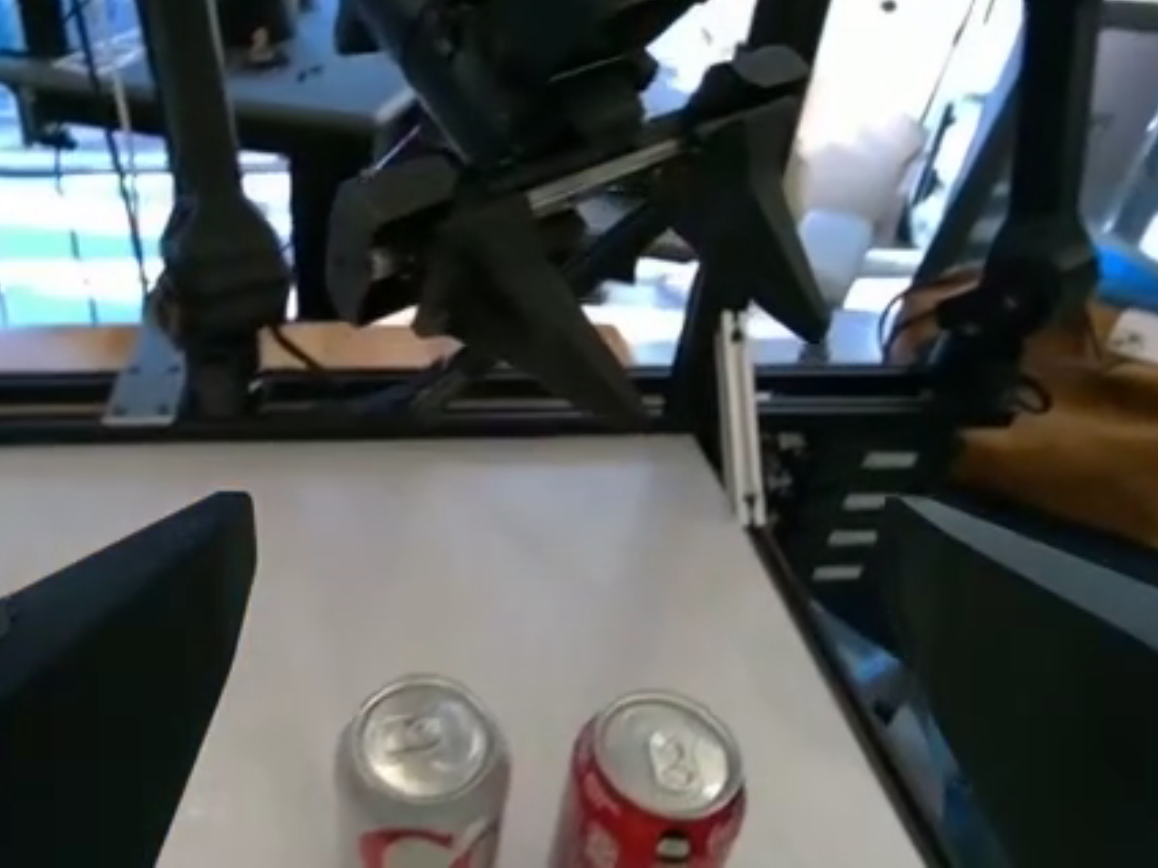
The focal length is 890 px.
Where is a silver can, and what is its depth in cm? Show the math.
Pixel: (413, 765)
Opposite edges: (337, 771), (509, 771)
Span in pixels = 509 − 337 = 172 px
Physical span ≈ 6.1 cm
Distance = focal length × physical span / span in pixels = 890 × 6.1 / 172 = 31.6 cm
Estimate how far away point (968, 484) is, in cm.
114.2
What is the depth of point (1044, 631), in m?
0.077
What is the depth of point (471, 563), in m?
0.564
